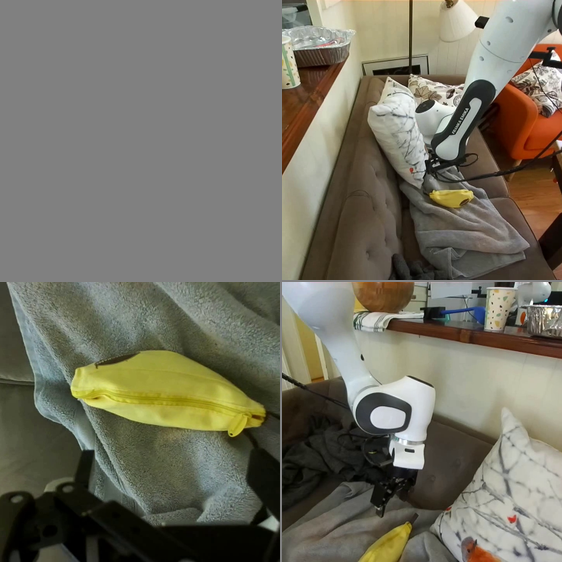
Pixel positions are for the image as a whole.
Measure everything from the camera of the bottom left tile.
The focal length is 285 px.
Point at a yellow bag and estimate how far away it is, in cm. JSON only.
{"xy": [168, 389], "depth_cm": 28.7}
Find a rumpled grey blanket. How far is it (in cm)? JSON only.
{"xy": [195, 473], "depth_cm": 34.0}
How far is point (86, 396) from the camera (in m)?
0.318
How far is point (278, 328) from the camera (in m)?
0.259
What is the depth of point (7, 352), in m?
0.419
